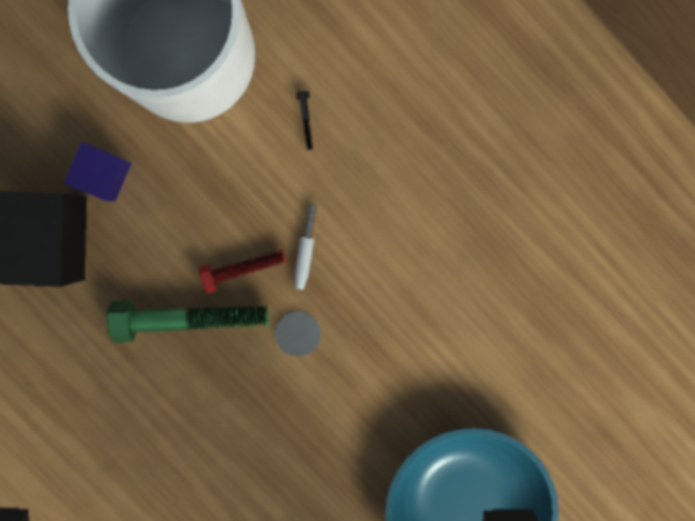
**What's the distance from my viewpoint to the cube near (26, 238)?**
The cube near (26, 238) sits about 0.388 m away.

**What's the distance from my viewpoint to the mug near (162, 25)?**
The mug near (162, 25) sits about 0.425 m away.

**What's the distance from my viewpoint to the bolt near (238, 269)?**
The bolt near (238, 269) sits about 0.427 m away.

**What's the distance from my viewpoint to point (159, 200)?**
Point (159, 200) sits about 0.433 m away.

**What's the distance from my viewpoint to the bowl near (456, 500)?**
The bowl near (456, 500) sits about 0.444 m away.

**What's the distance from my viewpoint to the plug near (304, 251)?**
The plug near (304, 251) sits about 0.430 m away.

